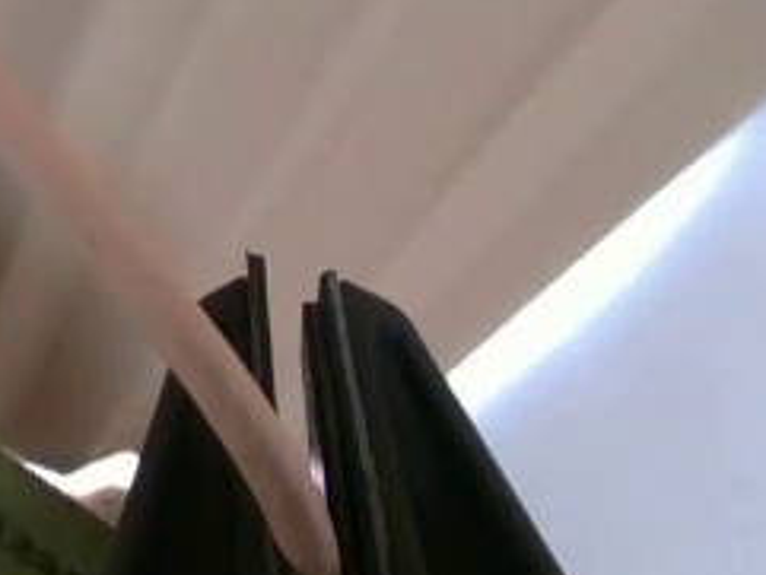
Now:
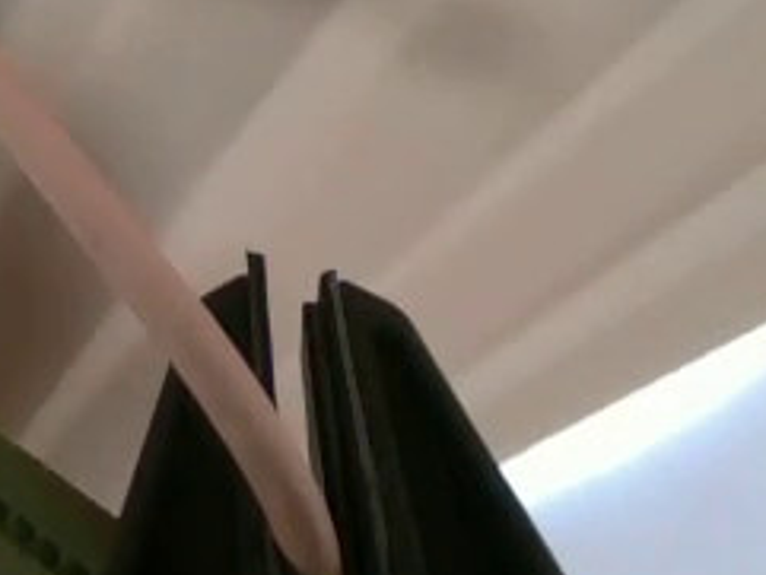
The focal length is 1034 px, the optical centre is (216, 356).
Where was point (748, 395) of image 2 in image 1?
[673, 240]
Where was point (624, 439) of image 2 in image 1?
[571, 306]
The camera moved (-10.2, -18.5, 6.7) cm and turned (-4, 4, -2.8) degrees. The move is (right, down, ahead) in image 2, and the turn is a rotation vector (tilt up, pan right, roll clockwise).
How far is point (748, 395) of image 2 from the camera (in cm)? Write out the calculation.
In image 1: (673, 240)
Lens distortion: small
With the camera's turn undone = (673, 240) rotated by (4, -4, 2.8) degrees = (600, 191)
Disparity in y = 191 − 395 = -204 px
Pixels from centre = 191 − 356 = -165 px
Depth = (focal length × move down − pixels from centre × move ahead) ÷ disparity = (1034 × (-18.5) − (-165) × 6.7) ÷ (-204) = (-19129 − (-1105.5)) ÷ (-204) = -18023.5 ÷ (-204) = 88.4 cm
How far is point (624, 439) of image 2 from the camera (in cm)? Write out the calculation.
In image 1: (571, 306)
Lens distortion: small
With the camera's turn undone = (571, 306) rotated by (4, -4, 2.8) degrees = (497, 251)
Disparity in y = 251 − 439 = -188 px
Pixels from centre = 251 − 356 = -105 px
Depth = (focal length × move down − pixels from centre × move ahead) ÷ disparity = (1034 × (-18.5) − (-105) × 6.7) ÷ (-188) = (-19129 − (-703.5)) ÷ (-188) = -18425.5 ÷ (-188) = 98.0 cm
